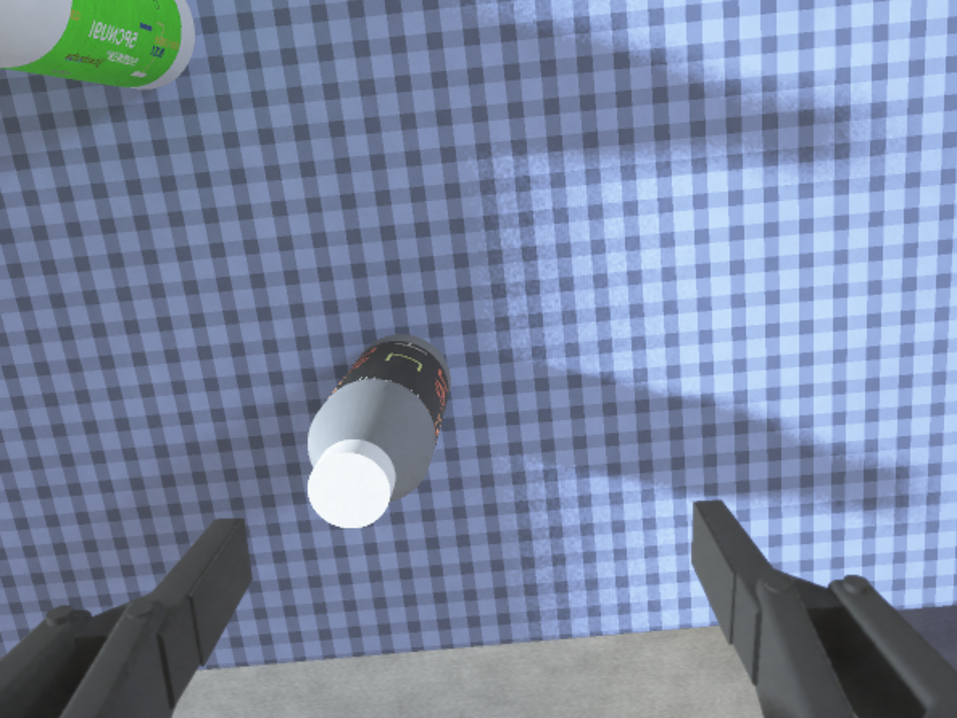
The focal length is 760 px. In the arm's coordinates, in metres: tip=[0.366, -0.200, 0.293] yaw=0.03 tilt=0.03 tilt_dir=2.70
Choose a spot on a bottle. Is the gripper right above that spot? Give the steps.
Bottle: pixel (377, 430)
Where the gripper would land: (495, 332)
Offset right in the image ≈ -0.042 m
Offset up in the image ≈ -0.011 m
Image right, in the arm's axes = (cos(yaw), sin(yaw)) = (cos(0.03), sin(0.03)) = (1.000, 0.030)
Image up, in the arm's axes = (-sin(yaw), cos(yaw)) = (-0.030, 1.000)
Move = offset right × image right + offset up × image up = -0.042 × (1.000, 0.030) + (-0.011) × (-0.030, 1.000) = (-0.042, -0.012) m
New position = tip + move = (0.366, -0.200) + (-0.042, -0.012) = (0.324, -0.212) m
Distance to move = √((-0.042)² + (-0.012)²) = 0.044 m
Lined up (within 0.02 m)? 0.044 ≥ 0.02, so no
